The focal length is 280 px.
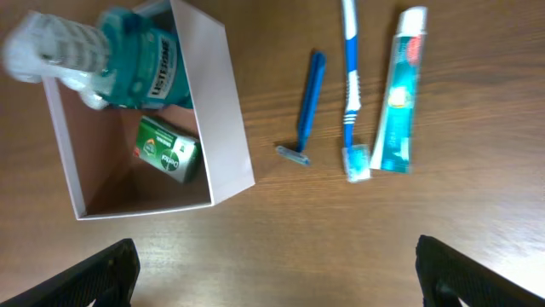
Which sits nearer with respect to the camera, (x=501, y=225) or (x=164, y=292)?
(x=501, y=225)

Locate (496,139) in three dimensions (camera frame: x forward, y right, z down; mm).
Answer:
(243, 202, -12)

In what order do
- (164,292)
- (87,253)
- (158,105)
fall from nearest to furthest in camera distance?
(158,105) < (164,292) < (87,253)

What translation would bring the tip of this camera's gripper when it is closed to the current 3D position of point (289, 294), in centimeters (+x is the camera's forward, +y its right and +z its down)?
(24.0, 2.3, 13.8)

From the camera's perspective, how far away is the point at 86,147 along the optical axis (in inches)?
13.46

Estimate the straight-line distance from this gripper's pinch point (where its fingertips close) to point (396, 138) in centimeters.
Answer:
21.0

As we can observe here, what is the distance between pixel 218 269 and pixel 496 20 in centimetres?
40.0

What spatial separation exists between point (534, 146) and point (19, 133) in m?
0.73

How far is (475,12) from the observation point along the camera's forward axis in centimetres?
23.9

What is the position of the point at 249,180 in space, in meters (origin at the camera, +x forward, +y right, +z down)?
(0.320, -0.024, 0.032)

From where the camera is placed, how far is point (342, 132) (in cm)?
29.1

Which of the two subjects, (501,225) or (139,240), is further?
(139,240)

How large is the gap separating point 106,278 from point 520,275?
1.083ft

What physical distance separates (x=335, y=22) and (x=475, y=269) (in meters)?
0.27

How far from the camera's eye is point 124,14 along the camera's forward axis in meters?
0.22

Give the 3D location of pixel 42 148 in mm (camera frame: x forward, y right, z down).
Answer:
(476, -397, -6)

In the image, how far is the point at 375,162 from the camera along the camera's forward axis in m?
0.28

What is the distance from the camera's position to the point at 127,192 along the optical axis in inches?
15.22

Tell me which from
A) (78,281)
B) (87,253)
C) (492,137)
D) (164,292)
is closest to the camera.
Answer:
(78,281)

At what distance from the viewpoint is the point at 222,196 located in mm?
263

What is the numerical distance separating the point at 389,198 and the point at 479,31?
170mm

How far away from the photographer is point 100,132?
0.36 metres

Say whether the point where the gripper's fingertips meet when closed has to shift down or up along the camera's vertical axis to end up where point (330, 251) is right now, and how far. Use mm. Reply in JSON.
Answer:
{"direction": "down", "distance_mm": 77}

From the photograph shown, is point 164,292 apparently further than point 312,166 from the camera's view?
Yes

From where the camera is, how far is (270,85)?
31.4 centimetres

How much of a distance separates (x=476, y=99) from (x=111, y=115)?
43.1 centimetres

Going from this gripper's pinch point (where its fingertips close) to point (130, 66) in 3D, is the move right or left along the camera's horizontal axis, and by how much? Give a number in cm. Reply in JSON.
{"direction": "left", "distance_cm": 11.4}
